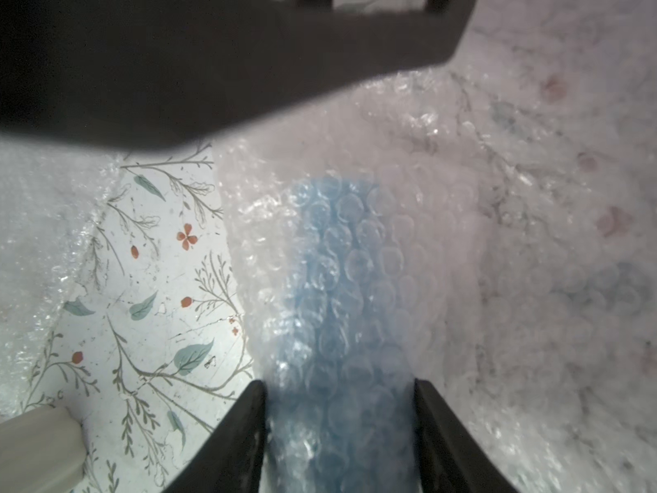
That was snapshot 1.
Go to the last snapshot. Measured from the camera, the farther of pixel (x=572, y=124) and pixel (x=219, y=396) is pixel (x=219, y=396).
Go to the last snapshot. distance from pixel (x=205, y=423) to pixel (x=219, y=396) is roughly 19 millimetres
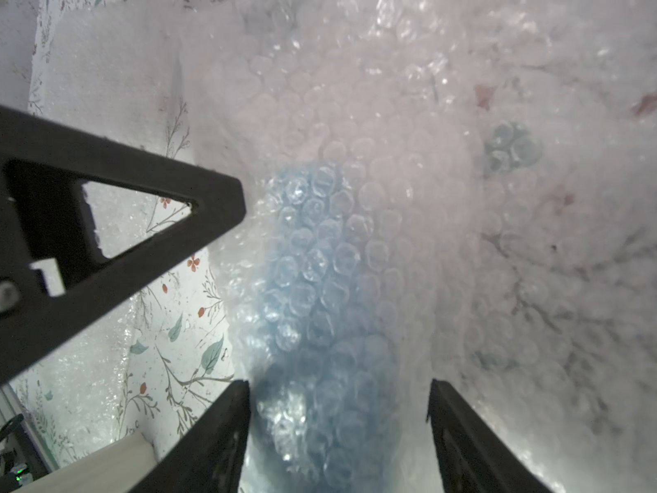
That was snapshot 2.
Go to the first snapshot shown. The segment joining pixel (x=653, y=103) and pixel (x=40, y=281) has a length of 344 millimetres.
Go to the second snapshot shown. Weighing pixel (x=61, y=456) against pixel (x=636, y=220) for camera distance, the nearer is pixel (x=636, y=220).
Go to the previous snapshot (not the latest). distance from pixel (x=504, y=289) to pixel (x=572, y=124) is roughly 69 millimetres
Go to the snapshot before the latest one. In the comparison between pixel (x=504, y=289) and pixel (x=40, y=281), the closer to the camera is pixel (x=504, y=289).
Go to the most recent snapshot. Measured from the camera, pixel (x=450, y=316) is 118 millimetres away.
